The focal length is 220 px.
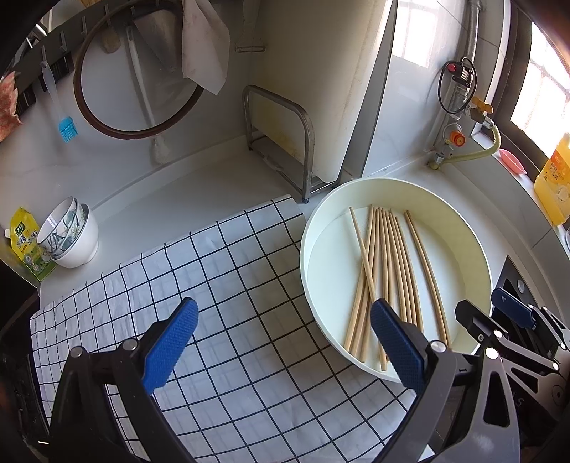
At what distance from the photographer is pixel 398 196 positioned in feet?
1.047

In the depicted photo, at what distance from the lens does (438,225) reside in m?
0.303

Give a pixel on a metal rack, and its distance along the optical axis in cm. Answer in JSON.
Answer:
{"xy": [285, 142], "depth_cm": 34.6}

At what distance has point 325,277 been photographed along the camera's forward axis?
0.901 ft

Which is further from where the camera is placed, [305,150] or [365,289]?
[305,150]

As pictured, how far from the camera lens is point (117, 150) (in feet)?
0.998

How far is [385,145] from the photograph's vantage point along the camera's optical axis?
32.5cm

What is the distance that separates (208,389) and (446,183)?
0.637 metres

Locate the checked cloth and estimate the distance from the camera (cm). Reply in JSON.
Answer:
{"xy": [221, 271], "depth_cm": 30.6}

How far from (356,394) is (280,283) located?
182 mm

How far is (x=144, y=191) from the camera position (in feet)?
1.298

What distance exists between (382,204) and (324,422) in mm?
332

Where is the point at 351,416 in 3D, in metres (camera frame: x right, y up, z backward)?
(0.082, -0.216, -0.191)

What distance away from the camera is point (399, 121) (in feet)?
0.960

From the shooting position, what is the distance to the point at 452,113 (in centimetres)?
28.7

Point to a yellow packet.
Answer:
(27, 242)

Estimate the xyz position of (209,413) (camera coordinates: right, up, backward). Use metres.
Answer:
(-0.093, -0.216, -0.194)

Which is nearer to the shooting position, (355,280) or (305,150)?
(355,280)

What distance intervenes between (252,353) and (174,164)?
0.390 m

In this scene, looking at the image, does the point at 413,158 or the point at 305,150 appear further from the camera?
the point at 413,158
